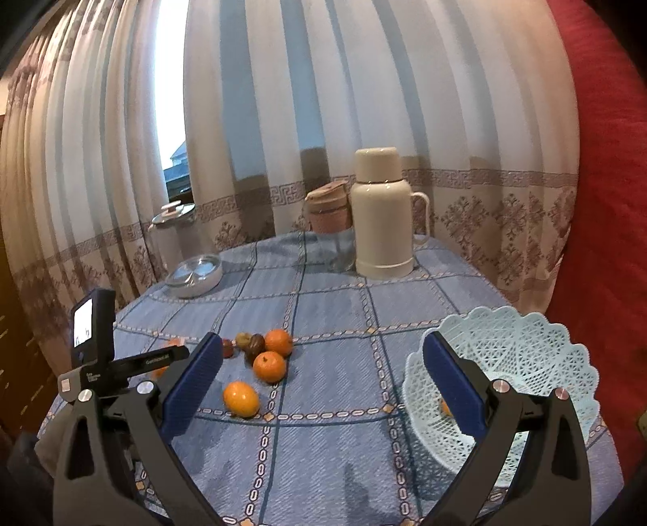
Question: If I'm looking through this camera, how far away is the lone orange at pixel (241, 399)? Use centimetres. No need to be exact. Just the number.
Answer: 22

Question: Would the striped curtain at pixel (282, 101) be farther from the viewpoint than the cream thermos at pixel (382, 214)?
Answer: yes

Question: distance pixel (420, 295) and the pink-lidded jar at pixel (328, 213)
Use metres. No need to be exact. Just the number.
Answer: 0.22

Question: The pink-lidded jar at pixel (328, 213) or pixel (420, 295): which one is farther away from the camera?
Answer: pink-lidded jar at pixel (328, 213)

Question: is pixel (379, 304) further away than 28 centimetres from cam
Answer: yes

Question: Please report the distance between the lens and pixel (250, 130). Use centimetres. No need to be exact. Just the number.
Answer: 59

